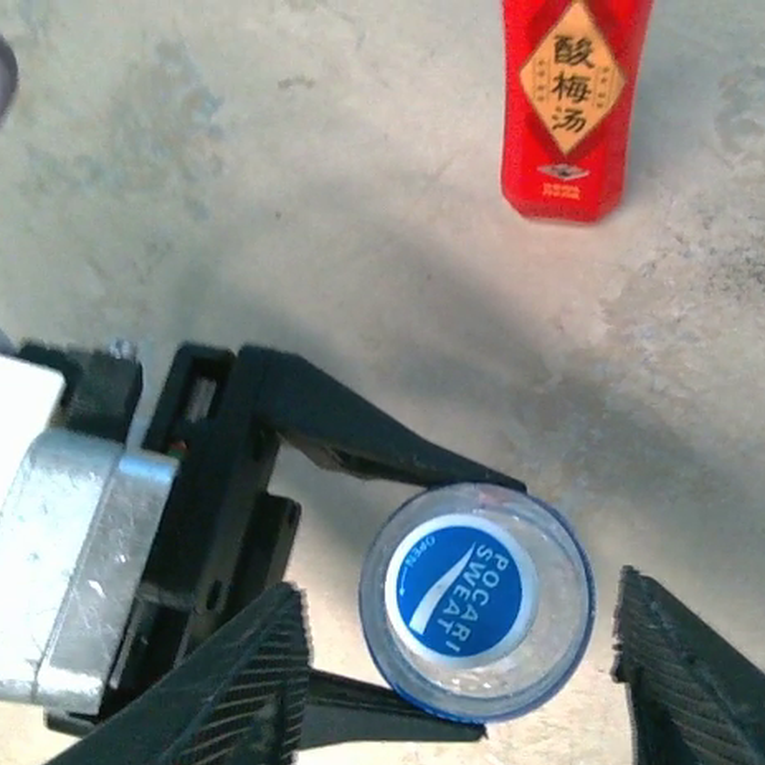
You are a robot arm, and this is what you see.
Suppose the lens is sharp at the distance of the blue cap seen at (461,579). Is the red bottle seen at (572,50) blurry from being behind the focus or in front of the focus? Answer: Behind the focus
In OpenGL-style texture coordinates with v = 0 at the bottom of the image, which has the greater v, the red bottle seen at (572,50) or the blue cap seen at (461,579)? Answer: The red bottle
